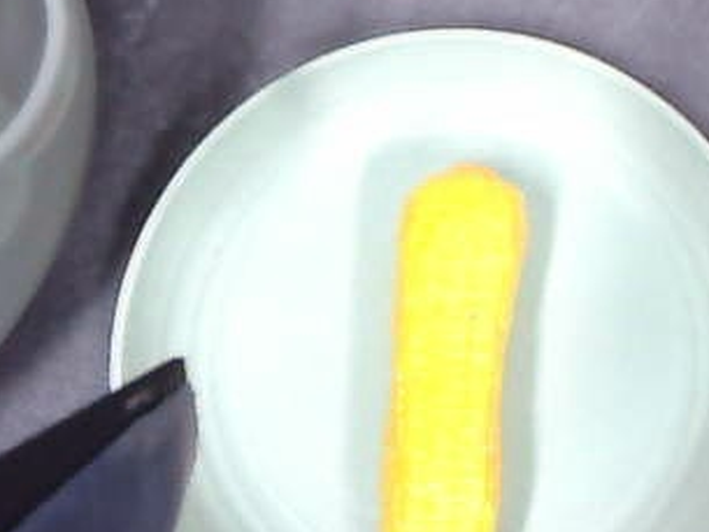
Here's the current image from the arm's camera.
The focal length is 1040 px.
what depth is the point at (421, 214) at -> Roughly 0.306 m
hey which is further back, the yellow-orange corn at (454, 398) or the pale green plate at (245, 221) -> The pale green plate
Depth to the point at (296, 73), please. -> Roughly 0.334 m
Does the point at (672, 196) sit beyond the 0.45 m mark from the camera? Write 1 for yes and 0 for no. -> 0
